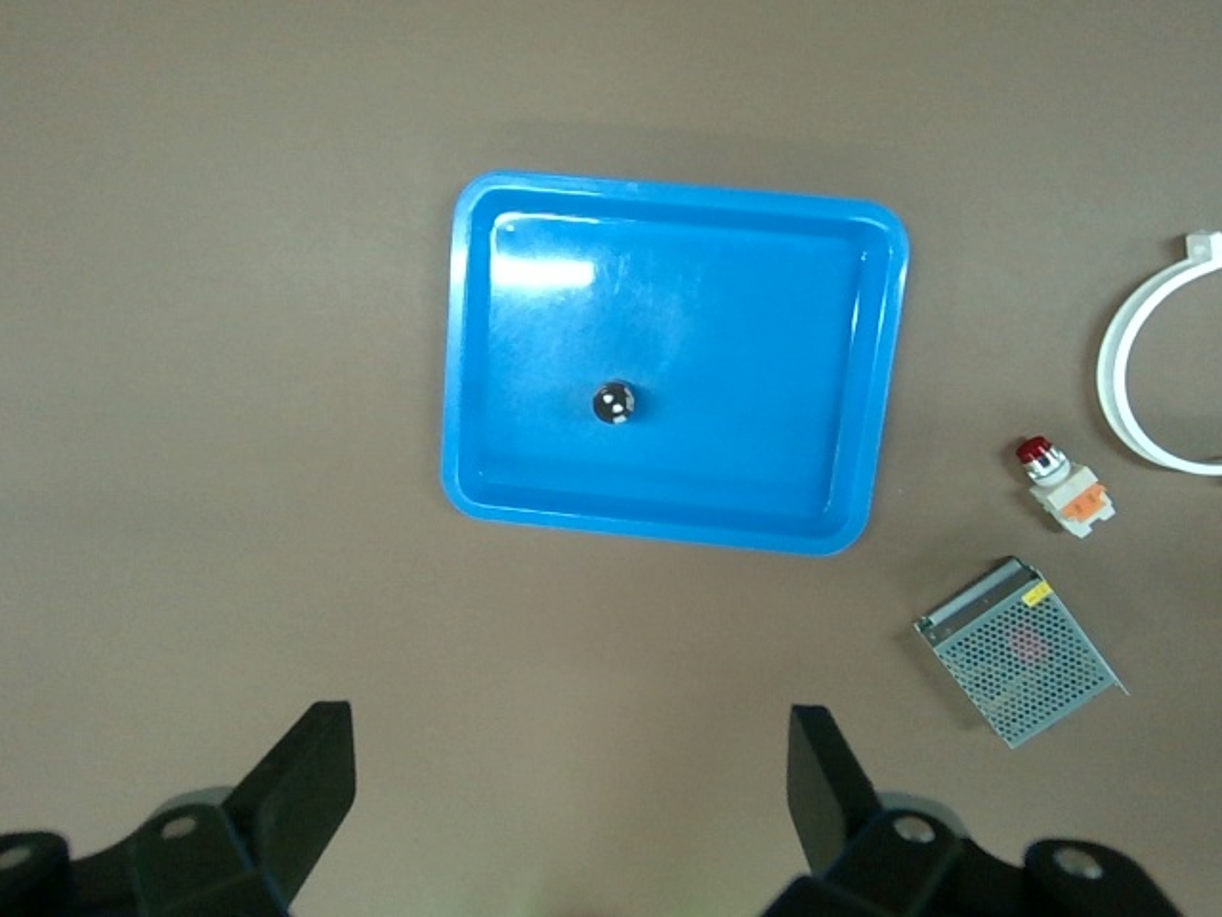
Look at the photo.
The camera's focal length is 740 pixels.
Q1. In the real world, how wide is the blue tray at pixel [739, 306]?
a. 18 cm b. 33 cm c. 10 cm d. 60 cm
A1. b. 33 cm

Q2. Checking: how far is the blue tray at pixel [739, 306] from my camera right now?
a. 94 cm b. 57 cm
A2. b. 57 cm

